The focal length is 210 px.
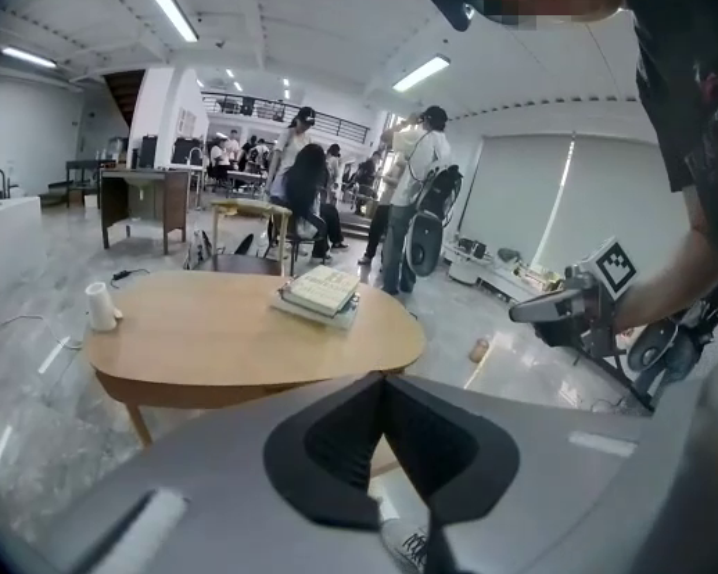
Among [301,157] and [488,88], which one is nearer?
[301,157]

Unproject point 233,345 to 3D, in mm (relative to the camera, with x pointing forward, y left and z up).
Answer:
(458, 296, -141)

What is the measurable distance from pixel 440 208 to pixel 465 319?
110.3cm

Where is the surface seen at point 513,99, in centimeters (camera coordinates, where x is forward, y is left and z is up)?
(190.0, -222.7, 277.7)

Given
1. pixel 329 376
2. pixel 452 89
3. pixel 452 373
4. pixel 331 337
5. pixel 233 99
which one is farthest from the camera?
pixel 233 99

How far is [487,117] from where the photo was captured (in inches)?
103.97

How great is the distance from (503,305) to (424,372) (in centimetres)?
204.9

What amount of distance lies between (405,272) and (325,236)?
844 millimetres

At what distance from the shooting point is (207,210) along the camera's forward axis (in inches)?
134.97

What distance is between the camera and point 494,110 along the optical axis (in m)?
2.43

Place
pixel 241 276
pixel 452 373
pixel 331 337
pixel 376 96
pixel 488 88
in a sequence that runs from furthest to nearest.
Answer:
1. pixel 376 96
2. pixel 488 88
3. pixel 452 373
4. pixel 241 276
5. pixel 331 337

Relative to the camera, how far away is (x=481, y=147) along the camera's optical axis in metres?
3.10

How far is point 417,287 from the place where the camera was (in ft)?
7.70

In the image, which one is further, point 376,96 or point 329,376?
point 376,96

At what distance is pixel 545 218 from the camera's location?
2154mm

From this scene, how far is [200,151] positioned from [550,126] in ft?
19.00

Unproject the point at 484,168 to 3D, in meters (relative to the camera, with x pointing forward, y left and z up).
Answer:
(3.112, -2.293, 2.192)

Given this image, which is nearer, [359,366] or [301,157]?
[359,366]

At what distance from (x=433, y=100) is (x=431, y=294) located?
362.0 centimetres

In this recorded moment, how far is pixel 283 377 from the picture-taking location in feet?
1.37

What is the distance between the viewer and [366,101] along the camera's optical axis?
10.213ft

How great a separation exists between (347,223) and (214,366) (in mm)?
3898

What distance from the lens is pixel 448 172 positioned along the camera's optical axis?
4.253ft
